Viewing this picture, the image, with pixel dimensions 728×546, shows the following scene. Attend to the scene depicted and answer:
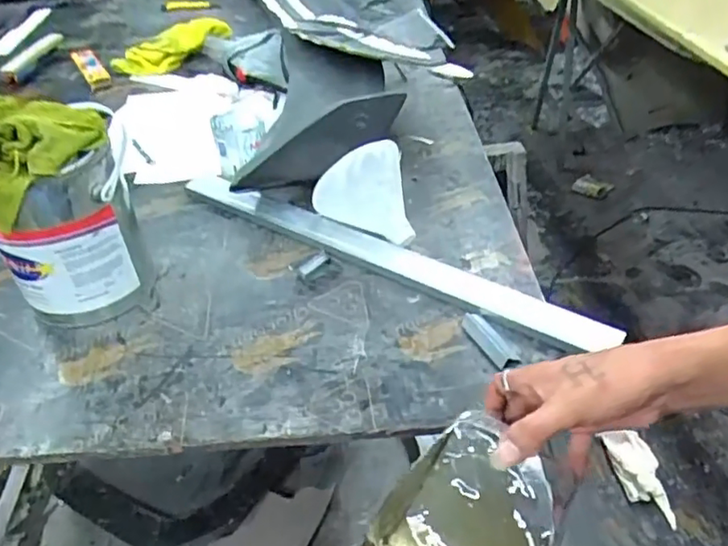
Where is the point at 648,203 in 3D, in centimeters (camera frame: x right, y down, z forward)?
(113.0, -27.6, 231.9)

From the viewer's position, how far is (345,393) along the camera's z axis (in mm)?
667

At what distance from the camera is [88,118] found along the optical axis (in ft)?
2.324

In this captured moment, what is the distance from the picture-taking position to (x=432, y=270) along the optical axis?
2.716ft

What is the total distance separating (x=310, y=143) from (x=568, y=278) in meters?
1.347

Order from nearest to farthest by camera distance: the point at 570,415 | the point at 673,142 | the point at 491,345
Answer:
the point at 570,415
the point at 491,345
the point at 673,142

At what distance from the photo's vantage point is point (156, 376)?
2.308 ft

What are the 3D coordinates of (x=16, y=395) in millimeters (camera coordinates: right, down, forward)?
(-396, 139, 693)

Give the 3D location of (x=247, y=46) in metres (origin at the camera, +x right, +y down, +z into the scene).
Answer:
(-0.259, -0.506, 1.339)

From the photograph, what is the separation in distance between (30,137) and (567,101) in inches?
98.22

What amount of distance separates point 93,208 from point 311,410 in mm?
345

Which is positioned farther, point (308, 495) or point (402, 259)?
point (308, 495)

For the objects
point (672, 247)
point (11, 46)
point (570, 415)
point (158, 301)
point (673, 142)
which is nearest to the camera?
point (570, 415)

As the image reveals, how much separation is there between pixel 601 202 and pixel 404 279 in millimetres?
1773

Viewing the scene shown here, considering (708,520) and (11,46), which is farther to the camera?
(11,46)

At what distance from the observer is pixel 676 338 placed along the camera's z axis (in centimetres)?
39.6

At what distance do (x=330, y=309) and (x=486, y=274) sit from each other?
216mm

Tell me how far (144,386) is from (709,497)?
1.339 meters

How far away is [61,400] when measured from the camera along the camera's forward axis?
685mm

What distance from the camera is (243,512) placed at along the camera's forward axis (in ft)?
4.605

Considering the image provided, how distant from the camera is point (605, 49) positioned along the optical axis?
2.468 metres

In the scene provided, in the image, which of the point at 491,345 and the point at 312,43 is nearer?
the point at 491,345

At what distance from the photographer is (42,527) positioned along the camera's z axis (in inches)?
60.23
